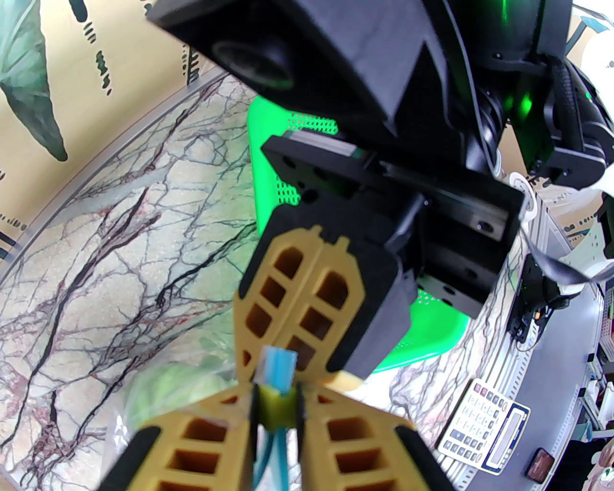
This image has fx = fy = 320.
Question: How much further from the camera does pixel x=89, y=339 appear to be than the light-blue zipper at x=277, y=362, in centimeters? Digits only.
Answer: 25.4

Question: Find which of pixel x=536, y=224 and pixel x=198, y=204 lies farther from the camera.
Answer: pixel x=536, y=224

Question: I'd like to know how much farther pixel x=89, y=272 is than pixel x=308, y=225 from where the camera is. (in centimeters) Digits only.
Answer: 26.5

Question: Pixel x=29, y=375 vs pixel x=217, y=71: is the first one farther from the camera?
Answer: no

